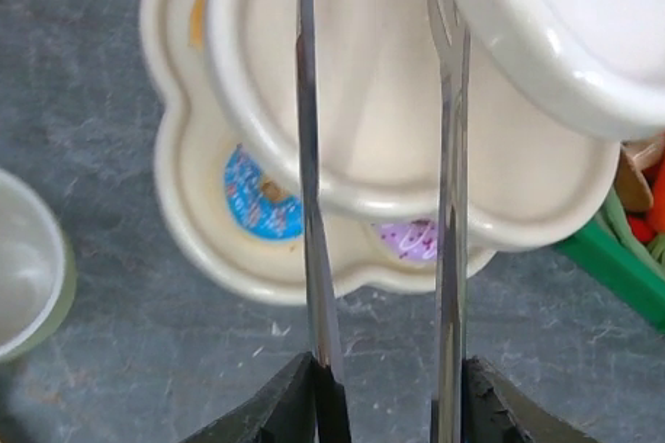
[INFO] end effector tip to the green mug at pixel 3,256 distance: 0.258 meters.
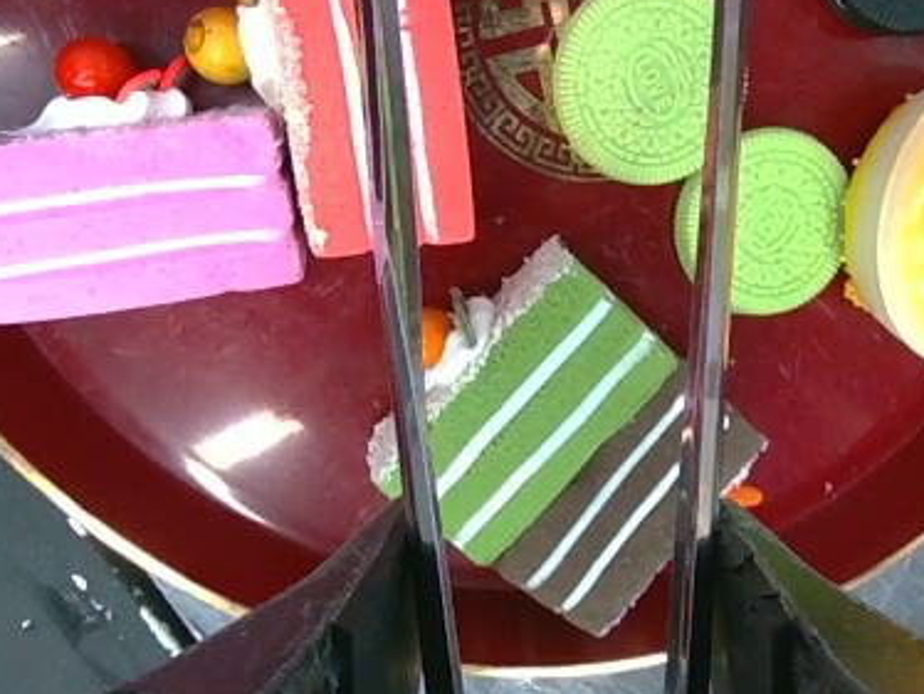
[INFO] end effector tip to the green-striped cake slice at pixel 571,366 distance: 0.064 meters.
